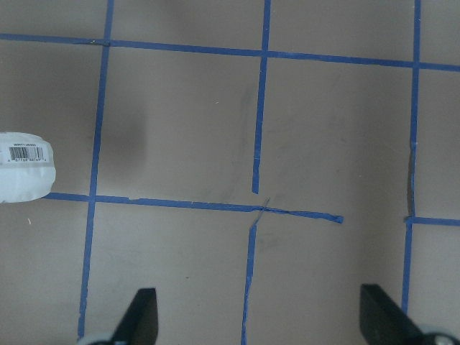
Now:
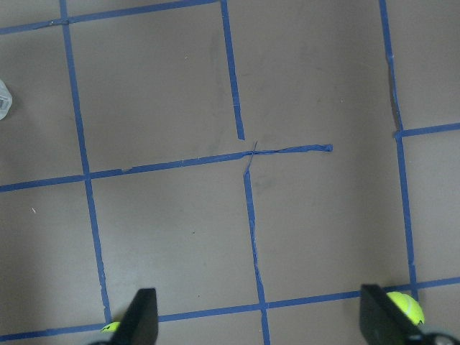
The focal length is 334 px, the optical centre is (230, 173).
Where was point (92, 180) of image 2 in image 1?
[96, 203]
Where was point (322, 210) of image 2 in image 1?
[321, 281]
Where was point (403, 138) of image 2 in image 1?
[414, 224]
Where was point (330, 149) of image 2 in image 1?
[341, 221]
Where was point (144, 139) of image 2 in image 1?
[158, 173]
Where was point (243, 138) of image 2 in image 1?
[256, 192]
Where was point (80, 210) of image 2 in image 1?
[77, 231]
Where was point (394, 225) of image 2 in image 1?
hidden
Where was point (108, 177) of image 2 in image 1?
[113, 204]
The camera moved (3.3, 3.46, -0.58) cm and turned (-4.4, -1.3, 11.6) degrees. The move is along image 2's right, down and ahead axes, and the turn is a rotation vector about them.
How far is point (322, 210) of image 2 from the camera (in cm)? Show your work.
Same point in image 1: (321, 281)
Lens distortion: small
Without the rotation = (321, 281) rotated by (4.4, 1.3, -11.6) degrees = (344, 233)
Shift in y = 233 - 210 = 23 px
Pixels from centre = 233 - 173 = 60 px
Depth = (focal length × move down - pixels from centre × move ahead) / shift = (334 × 3.46 - 60 × (-0.58)) / 23 = (1155.64 - (-34.8)) / 23 = 1190.44 / 23 = 51.8 cm
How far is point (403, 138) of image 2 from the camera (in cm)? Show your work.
Same point in image 1: (414, 224)
Lens distortion: small
Without the rotation = (414, 224) rotated by (4.4, 1.3, -11.6) degrees = (427, 160)
Shift in x = 427 - 403 = 24 px
Pixels from centre = 427 - 230 = 197 px
Depth = (focal length × move right - pixels from centre × move ahead) / shift = (334 × 3.3 - 197 × (-0.58)) / 24 = (1102.2 - (-114.26)) / 24 = 1216.46 / 24 = 50.7 cm
